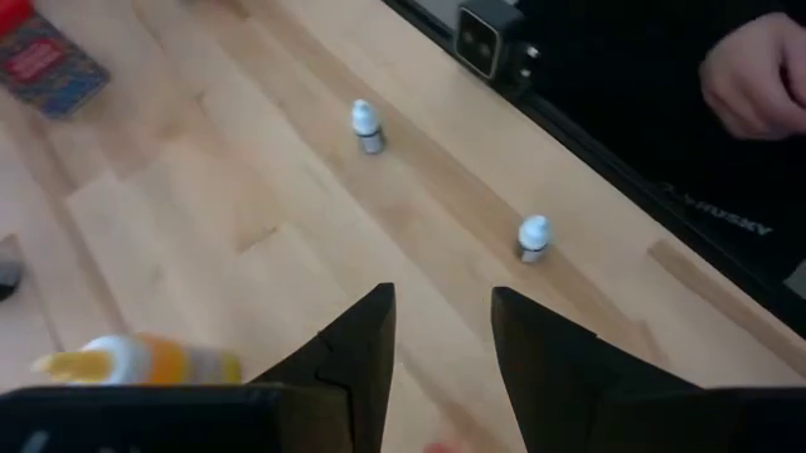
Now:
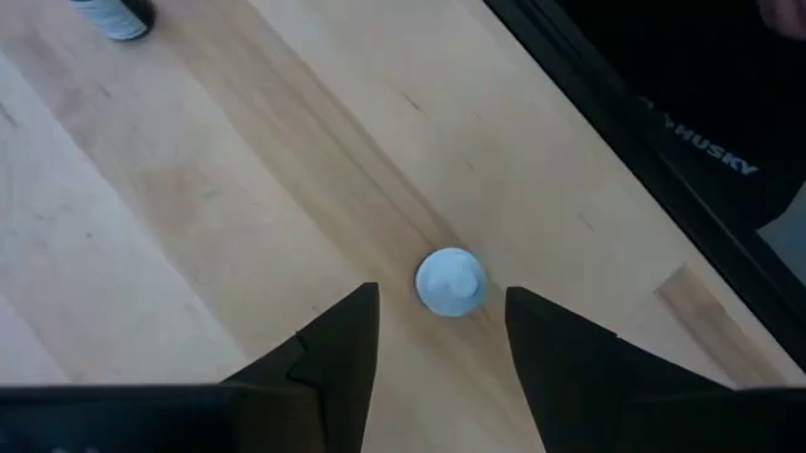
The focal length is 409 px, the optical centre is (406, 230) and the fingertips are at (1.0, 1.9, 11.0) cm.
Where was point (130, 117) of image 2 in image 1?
[374, 186]
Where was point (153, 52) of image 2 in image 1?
[385, 158]
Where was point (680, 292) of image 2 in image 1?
[662, 252]
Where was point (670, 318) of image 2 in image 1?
[659, 266]
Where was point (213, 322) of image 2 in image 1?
[419, 272]
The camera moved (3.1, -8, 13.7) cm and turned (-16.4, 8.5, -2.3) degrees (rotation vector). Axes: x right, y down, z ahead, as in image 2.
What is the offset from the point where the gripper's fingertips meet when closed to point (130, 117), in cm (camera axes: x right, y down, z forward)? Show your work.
Same point in image 1: (374, 186)
Lens distortion: small
Corrected for the turn = (374, 186) rotated by (16.4, -8.5, 2.3) degrees = (311, 55)
Parallax in x = 311 − 130 = 181 px
Pixels from centre = 311 − 406 = -95 px
Depth = (focal length × move right − pixels from centre × move ahead) / parallax = (409 × 3.1 − (-95) × 13.7) / 181 = (1267.9 − (-1301.5)) / 181 = 2569.4 / 181 = 14.2 cm
Right of the camera = (x − centre x) × depth / focal length = (130 − 406) × 14.2 / 409 = -9.6 cm
Down from the camera = (y − centre y) × depth / focal length = (117 − 230) × 14.2 / 409 = -3.9 cm
From the fingertips = (right, down, depth) − fingertips = (-9.6, -3.9, 14.2) − (1.0, 1.9, 11.0) = (-10.6, -5.8, 3.2) cm
Between the fingers? no
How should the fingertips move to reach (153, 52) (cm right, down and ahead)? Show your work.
Same point in image 1: (385, 158)
Lens distortion: small
Corrected for the turn = (385, 158) rotated by (16.4, -8.5, 2.3) degrees = (323, 22)
Parallax in x = 323 − 153 = 170 px
Pixels from centre = 323 − 406 = -83 px
Depth = (focal length × move right − pixels from centre × move ahead) / parallax = (409 × 3.1 − (-83) × 13.7) / 170 = (1267.9 − (-1137.1)) / 170 = 2405 / 170 = 14.1 cm
Right of the camera ≈ -8.8 cm
Down from the camera ≈ -6.3 cm
From the fingertips = (right, down, depth) − fingertips = (-8.8, -6.3, 14.1) − (1.0, 1.9, 11.0) = (-9.8, -8.2, 3.1) cm
Between the fingers? no
